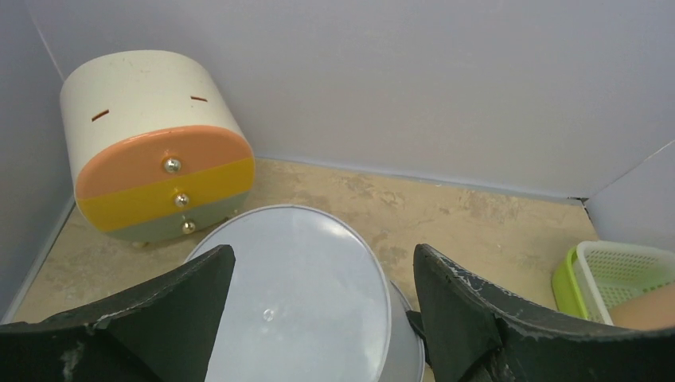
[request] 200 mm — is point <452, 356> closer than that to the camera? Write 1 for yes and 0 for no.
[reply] 1
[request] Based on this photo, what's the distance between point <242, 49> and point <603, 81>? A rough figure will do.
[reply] around 635 mm
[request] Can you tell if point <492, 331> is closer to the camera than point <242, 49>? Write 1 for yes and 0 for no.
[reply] 1
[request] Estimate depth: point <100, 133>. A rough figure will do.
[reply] around 392 mm
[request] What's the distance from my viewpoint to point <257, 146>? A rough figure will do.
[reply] around 714 mm
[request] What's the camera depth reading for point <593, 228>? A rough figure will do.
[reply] around 838 mm
